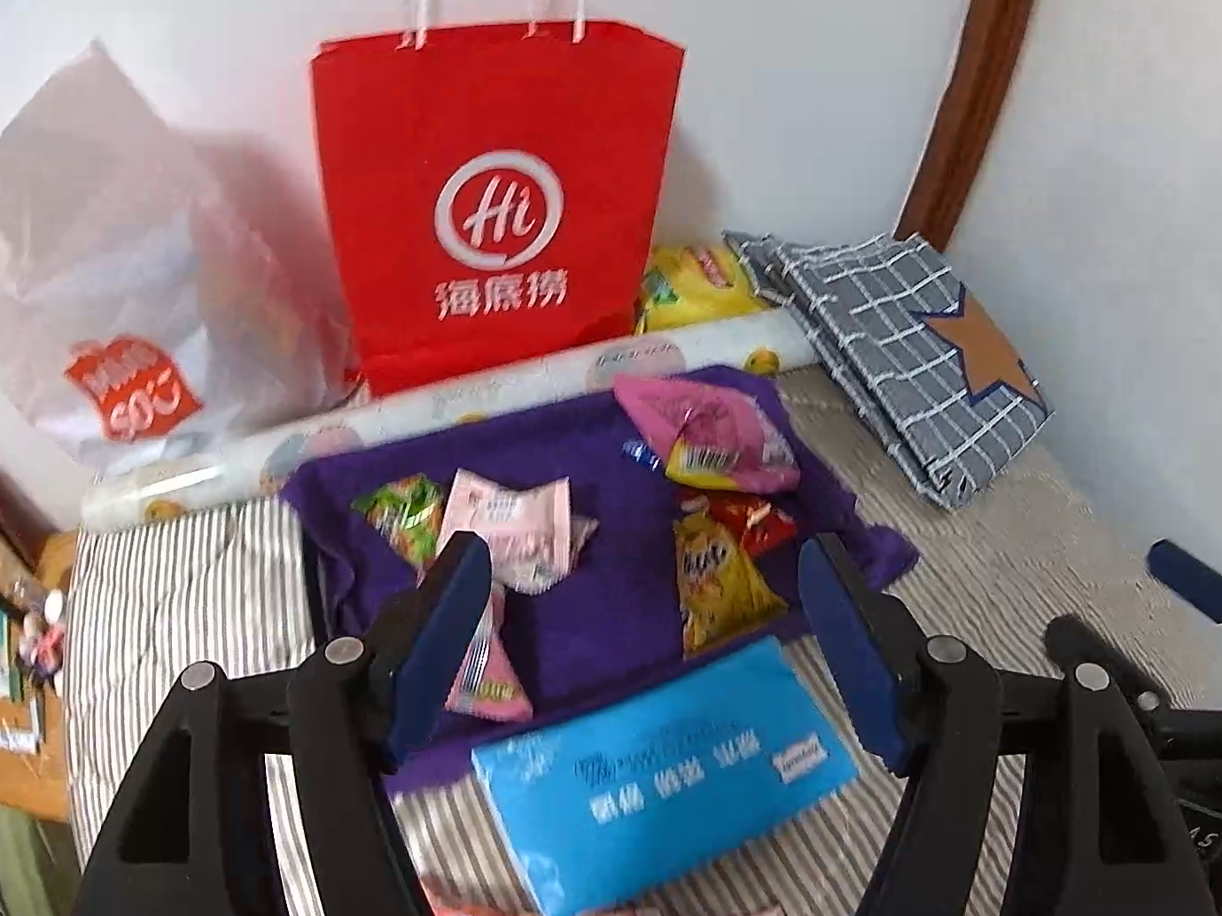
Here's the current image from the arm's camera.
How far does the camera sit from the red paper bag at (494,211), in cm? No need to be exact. 33 cm, roughly.
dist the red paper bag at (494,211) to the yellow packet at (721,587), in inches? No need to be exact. Close to 11 in.
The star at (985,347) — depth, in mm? The star at (985,347) sits about 511 mm away.
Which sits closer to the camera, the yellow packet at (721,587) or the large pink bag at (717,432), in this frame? The yellow packet, I think.
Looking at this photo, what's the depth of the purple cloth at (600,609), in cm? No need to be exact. It's roughly 30 cm from the lens.
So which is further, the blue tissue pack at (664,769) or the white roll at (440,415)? Probably the white roll.
